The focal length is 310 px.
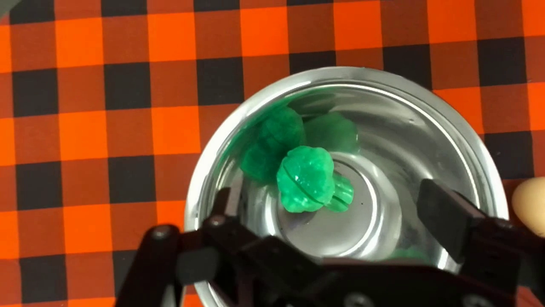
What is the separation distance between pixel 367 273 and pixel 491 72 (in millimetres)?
264

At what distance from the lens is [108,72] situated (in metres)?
0.277

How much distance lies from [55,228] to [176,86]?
0.545ft

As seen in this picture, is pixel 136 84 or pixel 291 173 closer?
pixel 291 173

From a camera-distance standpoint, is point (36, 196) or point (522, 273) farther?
point (36, 196)

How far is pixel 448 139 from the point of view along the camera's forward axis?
20.2 cm

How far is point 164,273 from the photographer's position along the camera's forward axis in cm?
8.9

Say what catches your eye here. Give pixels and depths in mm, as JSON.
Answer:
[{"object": "broccoli", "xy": [306, 179], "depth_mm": 215}, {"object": "silver basin", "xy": [340, 73], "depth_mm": 199}]

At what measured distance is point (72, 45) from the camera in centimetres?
27.7

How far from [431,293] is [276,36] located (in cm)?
23.9

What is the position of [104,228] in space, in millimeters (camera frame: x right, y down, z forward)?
(-149, 66, 277)

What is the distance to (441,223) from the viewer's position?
14.0cm

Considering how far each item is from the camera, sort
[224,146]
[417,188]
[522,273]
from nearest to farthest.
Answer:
1. [522,273]
2. [224,146]
3. [417,188]

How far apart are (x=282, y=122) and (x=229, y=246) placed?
0.433ft

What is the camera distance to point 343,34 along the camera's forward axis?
0.273 m

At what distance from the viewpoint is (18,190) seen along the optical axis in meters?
0.279

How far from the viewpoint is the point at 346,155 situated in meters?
0.263

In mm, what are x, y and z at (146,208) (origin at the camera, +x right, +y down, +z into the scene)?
(-111, 48, 276)
